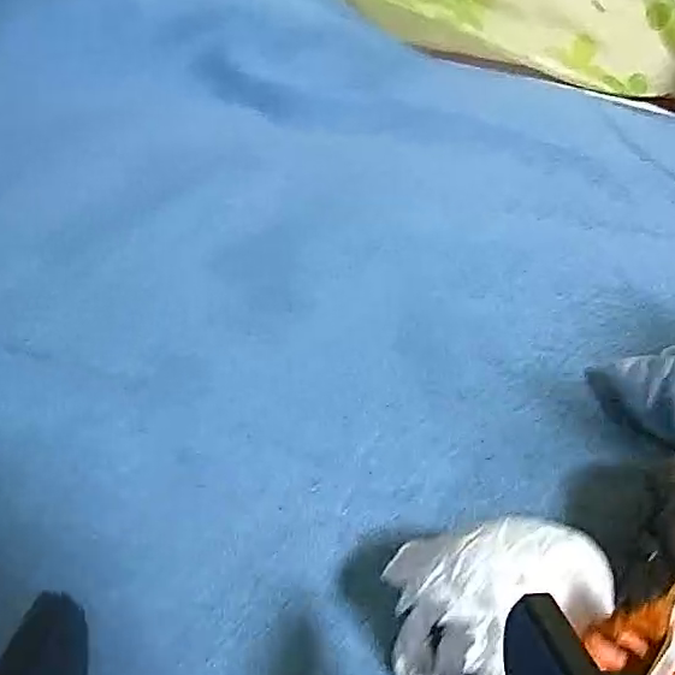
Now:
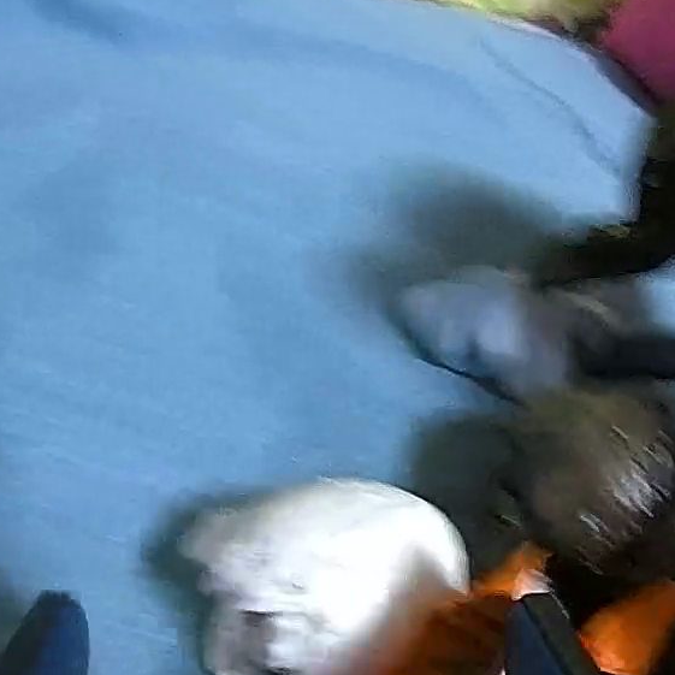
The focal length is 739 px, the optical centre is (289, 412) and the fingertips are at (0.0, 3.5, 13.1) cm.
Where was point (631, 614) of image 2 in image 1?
out of view
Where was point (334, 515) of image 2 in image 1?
[515, 544]
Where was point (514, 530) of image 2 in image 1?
[653, 563]
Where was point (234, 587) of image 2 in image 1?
[427, 605]
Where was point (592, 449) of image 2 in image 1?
out of view
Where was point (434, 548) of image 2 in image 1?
[591, 575]
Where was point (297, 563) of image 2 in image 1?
[485, 582]
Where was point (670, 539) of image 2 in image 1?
out of view
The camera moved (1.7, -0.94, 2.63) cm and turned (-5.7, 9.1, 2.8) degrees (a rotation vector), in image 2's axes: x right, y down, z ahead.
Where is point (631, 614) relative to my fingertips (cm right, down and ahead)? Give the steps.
In image 1: out of view, so can't triangulate
Estimated depth ≈ 14.3 cm
Right of the camera ≈ 7.4 cm
Down from the camera ≈ 4.4 cm
Offset = (right, down, depth) − fingertips = (7.4, 4.4, 14.3) − (0.0, 3.5, 13.1) = (7.4, 0.9, 1.2) cm
Would closing now pinch that exact spot? no
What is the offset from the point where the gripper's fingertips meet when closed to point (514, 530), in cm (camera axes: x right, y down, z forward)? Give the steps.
In image 1: (653, 563)
Lens distortion: too large to triangulate
Estimated depth ≈ 16.8 cm
Right of the camera ≈ 5.3 cm
Down from the camera ≈ 2.8 cm
Offset = (right, down, depth) − fingertips = (5.3, 2.8, 16.8) − (0.0, 3.5, 13.1) = (5.3, -0.7, 3.7) cm
Would closing now pinch that exact spot? no
